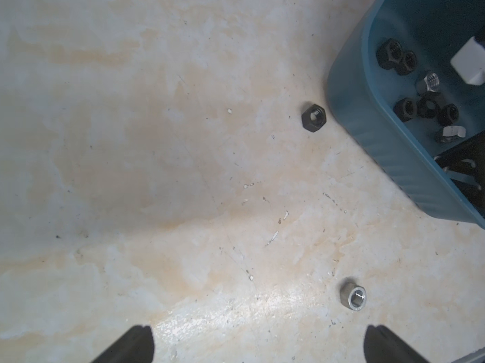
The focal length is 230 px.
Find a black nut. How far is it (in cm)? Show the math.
Pixel: (390, 50)
Endpoints: (379, 65), (400, 44)
Size in pixels = √((400 − 379)² + (65 − 44)²) = 30 px
Actual size ≈ 3.1 cm
Depth = focal length × actual size ÷ size in pixels = 230 × 3.1 ÷ 30 = 23.8 cm
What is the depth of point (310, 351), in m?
0.229
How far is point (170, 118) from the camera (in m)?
0.188
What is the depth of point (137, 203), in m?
0.180
